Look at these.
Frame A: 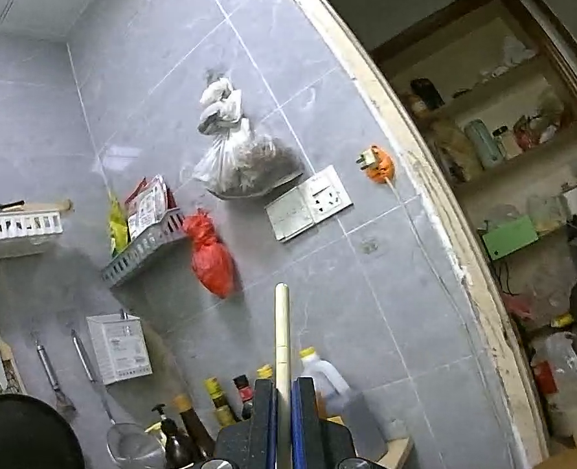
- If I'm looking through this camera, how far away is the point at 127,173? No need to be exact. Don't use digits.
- One hundred four centimetres
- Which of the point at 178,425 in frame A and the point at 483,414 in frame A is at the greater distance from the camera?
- The point at 178,425 in frame A
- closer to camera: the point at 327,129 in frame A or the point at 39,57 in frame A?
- The point at 327,129 in frame A
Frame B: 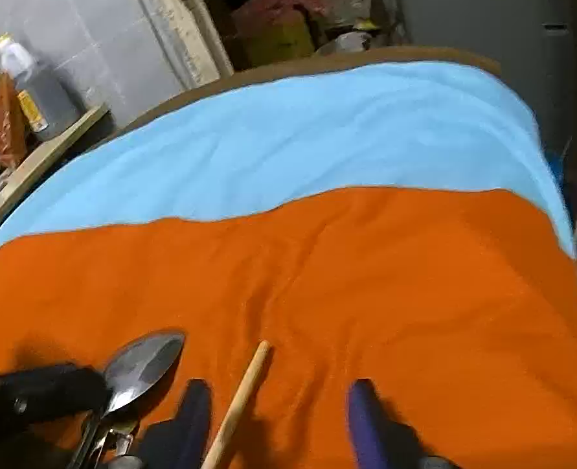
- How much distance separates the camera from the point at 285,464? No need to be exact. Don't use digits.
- Eleven centimetres
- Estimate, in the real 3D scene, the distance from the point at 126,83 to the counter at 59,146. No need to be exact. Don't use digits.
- Eighteen centimetres
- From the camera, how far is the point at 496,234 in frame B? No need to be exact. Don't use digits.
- Sixteen centimetres
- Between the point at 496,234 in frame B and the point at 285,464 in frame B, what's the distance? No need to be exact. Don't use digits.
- Thirteen centimetres
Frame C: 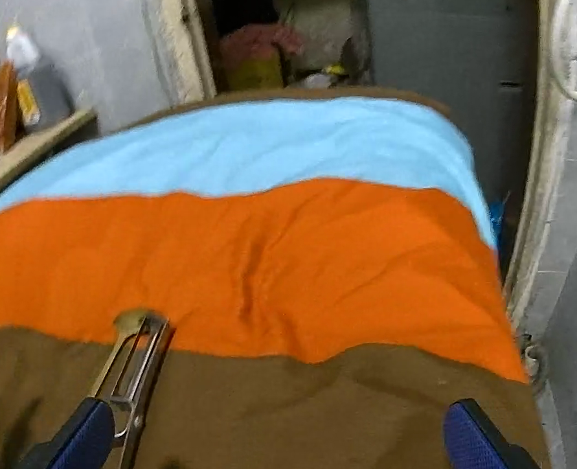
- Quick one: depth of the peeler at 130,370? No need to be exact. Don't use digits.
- Sixteen centimetres
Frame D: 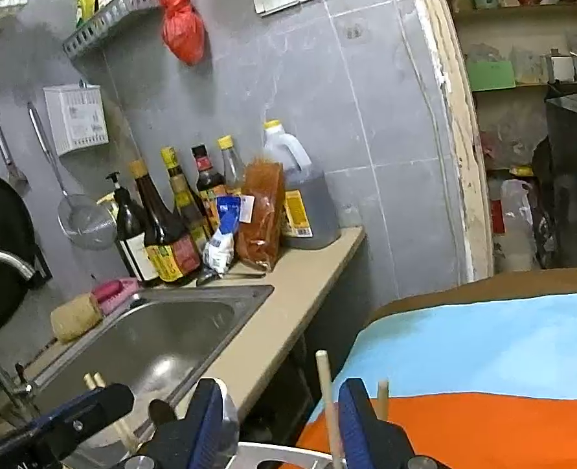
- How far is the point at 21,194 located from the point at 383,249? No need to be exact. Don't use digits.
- Seventy-six centimetres
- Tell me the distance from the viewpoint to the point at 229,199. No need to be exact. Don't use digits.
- Eighty-two centimetres
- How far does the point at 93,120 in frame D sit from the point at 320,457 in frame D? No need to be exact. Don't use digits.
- Eighty-four centimetres
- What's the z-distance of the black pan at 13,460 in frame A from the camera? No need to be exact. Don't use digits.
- Fifty centimetres
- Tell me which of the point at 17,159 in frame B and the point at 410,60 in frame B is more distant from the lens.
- The point at 17,159 in frame B
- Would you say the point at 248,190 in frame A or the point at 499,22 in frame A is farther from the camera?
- The point at 499,22 in frame A
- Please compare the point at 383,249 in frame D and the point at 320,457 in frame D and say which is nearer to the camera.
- The point at 320,457 in frame D
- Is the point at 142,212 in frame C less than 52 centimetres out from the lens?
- Yes
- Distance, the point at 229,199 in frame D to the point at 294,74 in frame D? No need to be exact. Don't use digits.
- Twenty-nine centimetres
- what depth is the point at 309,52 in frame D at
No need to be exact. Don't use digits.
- Seventy centimetres
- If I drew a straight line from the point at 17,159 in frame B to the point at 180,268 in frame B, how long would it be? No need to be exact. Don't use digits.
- Sixty-seven centimetres
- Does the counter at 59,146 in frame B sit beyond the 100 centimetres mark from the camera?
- No
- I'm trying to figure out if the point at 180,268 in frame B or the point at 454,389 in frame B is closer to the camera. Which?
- The point at 454,389 in frame B
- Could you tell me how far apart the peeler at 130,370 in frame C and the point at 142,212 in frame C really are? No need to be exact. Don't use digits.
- Fifteen centimetres
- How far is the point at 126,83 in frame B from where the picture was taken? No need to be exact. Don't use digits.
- Sixty-eight centimetres
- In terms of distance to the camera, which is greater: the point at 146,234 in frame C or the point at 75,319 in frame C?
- The point at 146,234 in frame C
